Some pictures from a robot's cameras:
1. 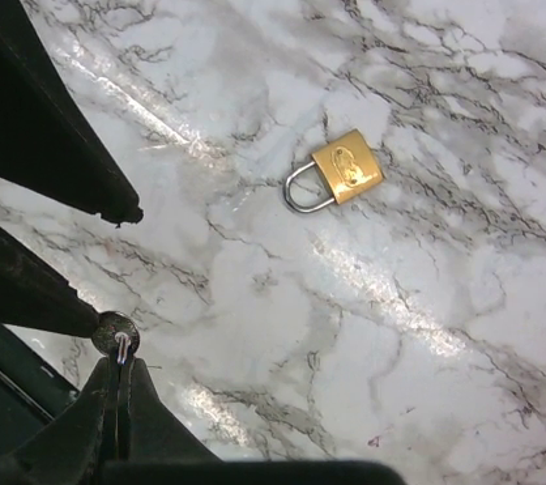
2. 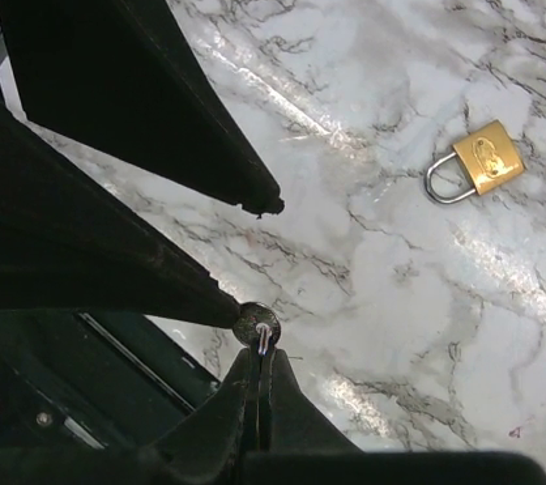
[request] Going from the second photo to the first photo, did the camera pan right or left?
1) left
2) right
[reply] 2)
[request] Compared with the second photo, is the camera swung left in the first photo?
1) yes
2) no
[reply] 2)
